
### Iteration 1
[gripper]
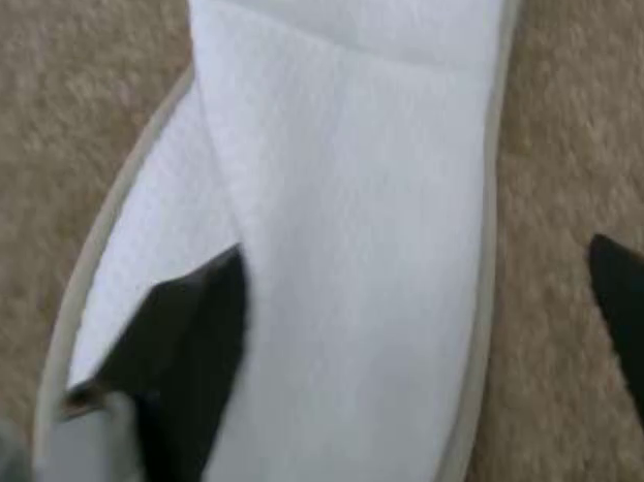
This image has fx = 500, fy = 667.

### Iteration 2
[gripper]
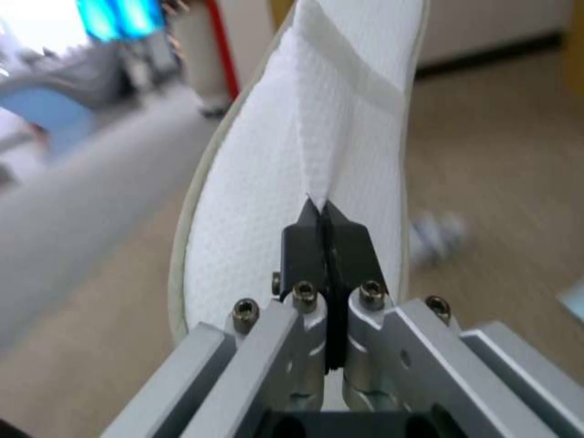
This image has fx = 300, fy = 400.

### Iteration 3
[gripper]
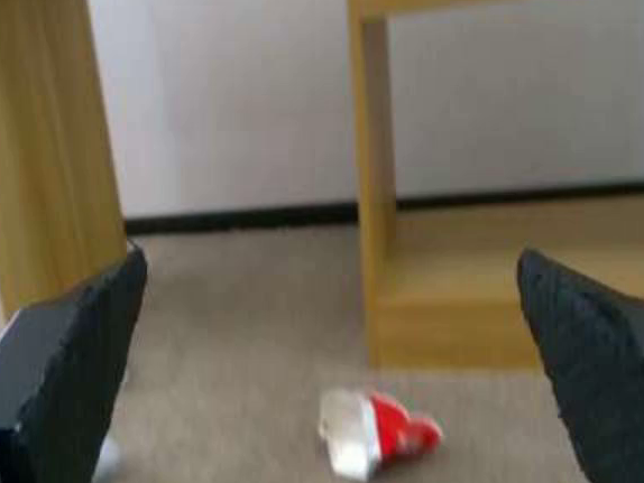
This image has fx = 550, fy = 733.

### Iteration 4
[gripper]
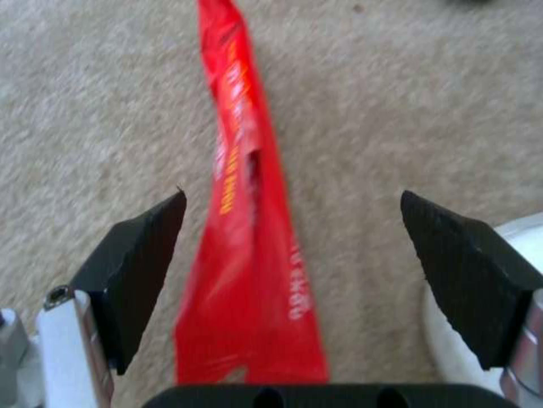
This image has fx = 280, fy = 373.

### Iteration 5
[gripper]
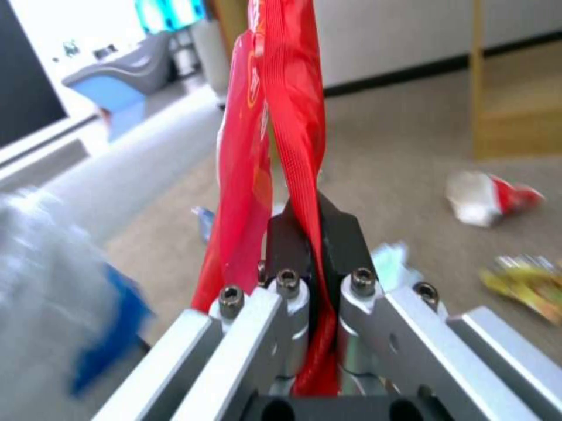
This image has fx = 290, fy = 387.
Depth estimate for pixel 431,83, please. Roughly 45.5 inches
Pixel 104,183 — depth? Roughly 77.7 inches
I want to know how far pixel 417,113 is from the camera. Roughly 39.7 inches
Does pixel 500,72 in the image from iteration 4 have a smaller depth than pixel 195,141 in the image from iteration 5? Yes
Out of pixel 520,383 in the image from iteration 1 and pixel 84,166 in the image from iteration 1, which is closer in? Pixel 520,383 in the image from iteration 1
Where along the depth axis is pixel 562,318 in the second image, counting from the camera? Roughly 14.7 inches
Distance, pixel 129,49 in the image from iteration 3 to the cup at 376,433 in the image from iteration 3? Roughly 48.0 inches
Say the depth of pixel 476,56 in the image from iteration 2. Roughly 44.1 inches
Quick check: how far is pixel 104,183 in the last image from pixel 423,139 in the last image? Roughly 79.5 inches
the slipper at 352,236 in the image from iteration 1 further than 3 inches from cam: Yes
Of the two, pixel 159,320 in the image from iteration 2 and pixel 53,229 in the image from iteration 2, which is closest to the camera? Pixel 159,320 in the image from iteration 2
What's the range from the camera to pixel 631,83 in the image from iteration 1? Roughly 6.9 inches
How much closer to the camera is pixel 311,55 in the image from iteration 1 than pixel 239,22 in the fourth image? 1.3 inches
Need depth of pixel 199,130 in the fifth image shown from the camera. Roughly 83.0 inches
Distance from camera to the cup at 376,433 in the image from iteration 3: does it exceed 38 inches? No
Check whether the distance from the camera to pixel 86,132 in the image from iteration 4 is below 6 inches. No
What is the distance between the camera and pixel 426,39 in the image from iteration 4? Roughly 9.2 inches
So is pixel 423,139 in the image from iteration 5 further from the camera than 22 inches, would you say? Yes
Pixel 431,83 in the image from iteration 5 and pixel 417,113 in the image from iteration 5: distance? Roughly 9.4 inches
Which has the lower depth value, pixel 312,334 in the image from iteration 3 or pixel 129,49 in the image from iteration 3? Pixel 312,334 in the image from iteration 3
